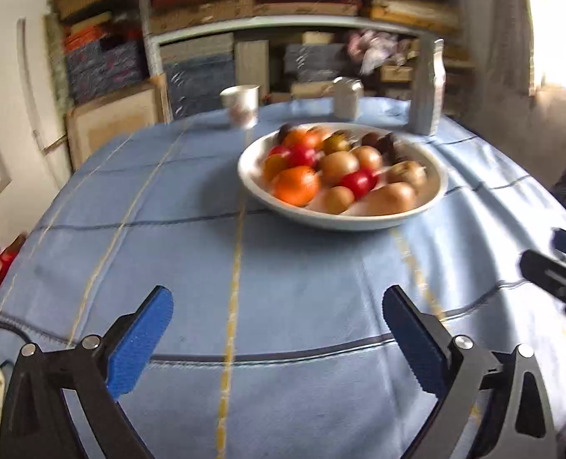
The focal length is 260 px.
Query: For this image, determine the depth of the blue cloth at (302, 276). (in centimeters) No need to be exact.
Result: 21cm
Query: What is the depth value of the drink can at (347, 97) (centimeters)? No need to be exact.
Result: 47cm
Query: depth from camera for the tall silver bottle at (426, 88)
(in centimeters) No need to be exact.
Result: 39cm
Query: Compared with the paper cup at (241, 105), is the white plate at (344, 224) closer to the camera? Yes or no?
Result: Yes
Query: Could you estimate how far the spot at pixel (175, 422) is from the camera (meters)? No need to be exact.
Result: 0.12m
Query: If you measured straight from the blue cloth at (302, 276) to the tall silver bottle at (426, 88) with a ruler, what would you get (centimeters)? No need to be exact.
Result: 45cm
